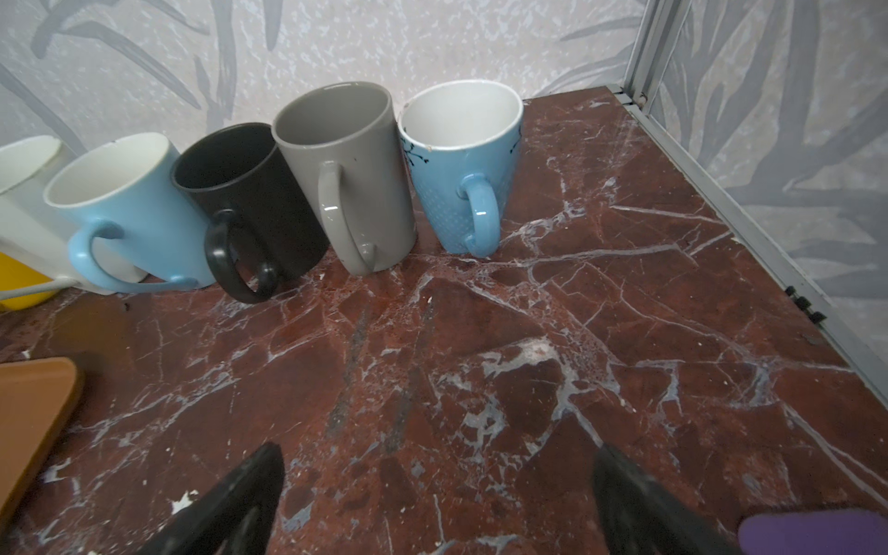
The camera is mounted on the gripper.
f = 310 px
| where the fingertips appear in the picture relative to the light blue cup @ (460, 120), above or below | below |
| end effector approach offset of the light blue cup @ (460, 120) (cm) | 20 |
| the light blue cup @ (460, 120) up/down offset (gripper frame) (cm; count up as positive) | 8 |
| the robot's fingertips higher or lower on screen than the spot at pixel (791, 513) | higher |
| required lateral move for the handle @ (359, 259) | left |
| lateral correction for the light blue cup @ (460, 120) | right |
